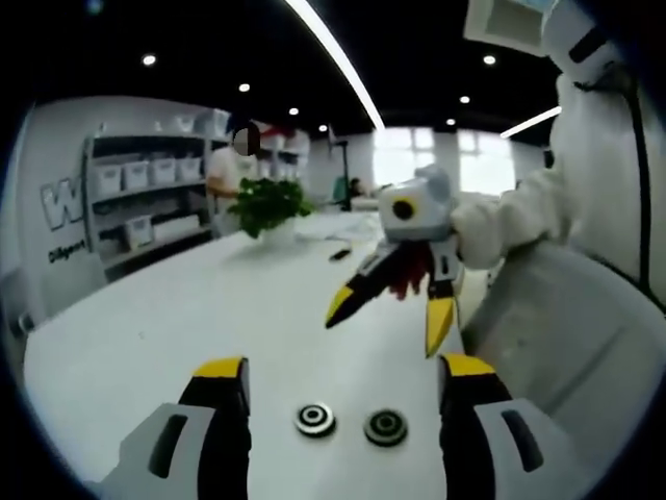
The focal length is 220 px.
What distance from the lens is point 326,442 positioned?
0.166m

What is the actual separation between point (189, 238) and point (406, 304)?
9.540ft

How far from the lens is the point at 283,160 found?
375.6cm

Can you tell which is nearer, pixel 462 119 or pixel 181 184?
pixel 181 184

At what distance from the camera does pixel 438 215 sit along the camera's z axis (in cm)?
20.5

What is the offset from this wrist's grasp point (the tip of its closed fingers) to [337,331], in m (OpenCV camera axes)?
(-0.006, 0.069, 0.243)

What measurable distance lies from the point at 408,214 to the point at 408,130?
214.82 inches

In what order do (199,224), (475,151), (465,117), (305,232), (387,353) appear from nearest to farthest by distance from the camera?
1. (387,353)
2. (305,232)
3. (199,224)
4. (465,117)
5. (475,151)

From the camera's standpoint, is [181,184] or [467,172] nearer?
[181,184]

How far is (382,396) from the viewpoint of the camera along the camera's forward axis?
0.224 meters

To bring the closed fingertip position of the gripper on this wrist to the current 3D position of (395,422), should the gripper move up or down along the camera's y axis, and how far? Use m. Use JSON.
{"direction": "down", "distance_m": 0.106}

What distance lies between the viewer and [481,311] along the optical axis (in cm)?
30.0

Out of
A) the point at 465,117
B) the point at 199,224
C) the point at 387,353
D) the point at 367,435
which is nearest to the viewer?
the point at 367,435

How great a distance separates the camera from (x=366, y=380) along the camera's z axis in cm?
25.1

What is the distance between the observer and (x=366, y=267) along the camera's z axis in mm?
236

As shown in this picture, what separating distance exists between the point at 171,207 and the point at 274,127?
8.620ft

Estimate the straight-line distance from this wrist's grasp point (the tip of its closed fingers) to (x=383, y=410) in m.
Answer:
0.132

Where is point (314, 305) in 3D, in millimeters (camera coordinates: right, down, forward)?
(-50, 102, 448)

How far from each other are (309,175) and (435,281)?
5.469m

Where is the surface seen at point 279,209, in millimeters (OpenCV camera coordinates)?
(-222, -173, 791)

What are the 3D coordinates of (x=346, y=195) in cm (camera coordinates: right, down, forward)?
(7.0, -60.8, 214.3)

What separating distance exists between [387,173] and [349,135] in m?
1.382

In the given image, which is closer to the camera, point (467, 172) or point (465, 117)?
point (465, 117)

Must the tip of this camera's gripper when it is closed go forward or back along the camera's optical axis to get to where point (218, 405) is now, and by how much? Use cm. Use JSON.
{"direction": "back", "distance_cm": 5.5}

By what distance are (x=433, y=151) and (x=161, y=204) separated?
534.6 centimetres

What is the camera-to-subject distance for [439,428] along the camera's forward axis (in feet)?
0.542

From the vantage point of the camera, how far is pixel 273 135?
3.293 meters
